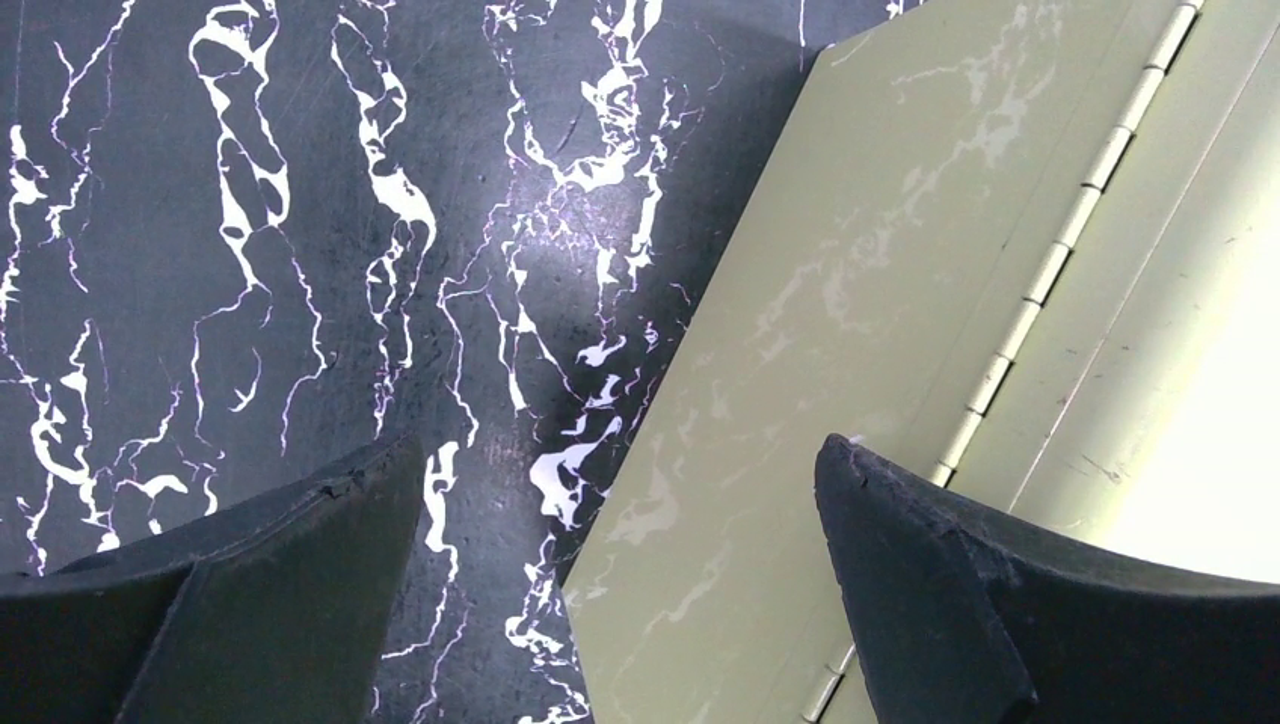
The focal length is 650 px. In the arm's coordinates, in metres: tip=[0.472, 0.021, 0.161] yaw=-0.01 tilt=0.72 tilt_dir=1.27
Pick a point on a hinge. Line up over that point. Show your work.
Hinge: pixel (1099, 177)
Spot straight below the gripper: (543, 347)
Gap right in the image ≈ 0.088 m
Gap up in the image ≈ 0.059 m
Image right, in the arm's axes = (cos(yaw), sin(yaw)) = (cos(-0.01), sin(-0.01)) = (1.000, -0.010)
Image up, in the arm's axes = (-sin(yaw), cos(yaw)) = (0.010, 1.000)
Move = gap right × image right + gap up × image up = 0.088 × (1.000, -0.010) + 0.059 × (0.010, 1.000) = (0.089, 0.058) m
New position = tip + move = (0.472, 0.021) + (0.089, 0.058) = (0.561, 0.079) m
Length of the move = √(0.089² + 0.058²) = 0.106 m
Lined up to begin with (within 0.02 m)? 0.106 ≥ 0.02, so no
